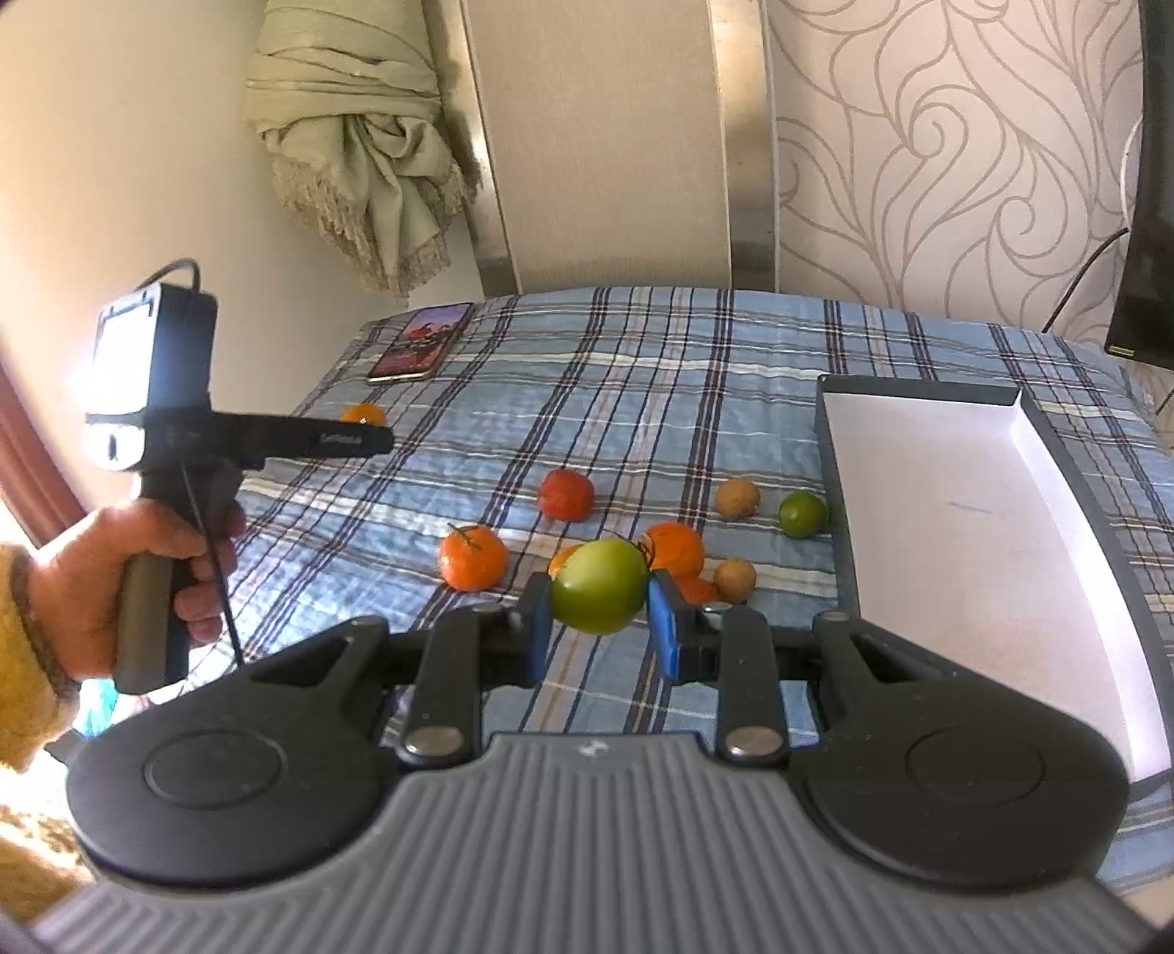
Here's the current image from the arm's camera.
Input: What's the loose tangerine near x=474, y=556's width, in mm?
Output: 41 mm.
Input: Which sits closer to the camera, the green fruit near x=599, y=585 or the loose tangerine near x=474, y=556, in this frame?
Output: The green fruit.
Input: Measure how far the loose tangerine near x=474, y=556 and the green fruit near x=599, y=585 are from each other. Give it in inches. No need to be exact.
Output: 7 in.
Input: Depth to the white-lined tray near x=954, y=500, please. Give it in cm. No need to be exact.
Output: 30 cm.
